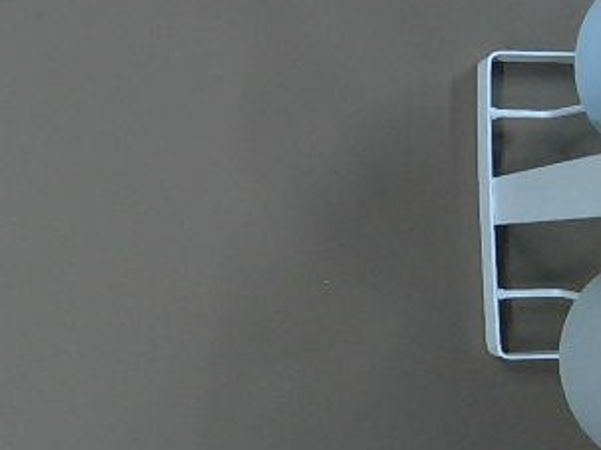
Q: Distance of the surface at column 166, row 413 from the lens?
1: 15.5 inches
2: 28.8 inches
A: 1: 15.5 inches
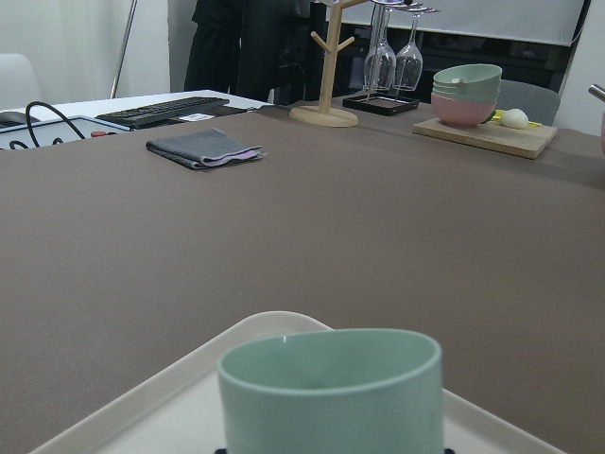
Q: Distance of the cup at column 330, row 392 from the lens?
1: 5.5 inches
2: 3.0 inches
A: 1: 5.5 inches
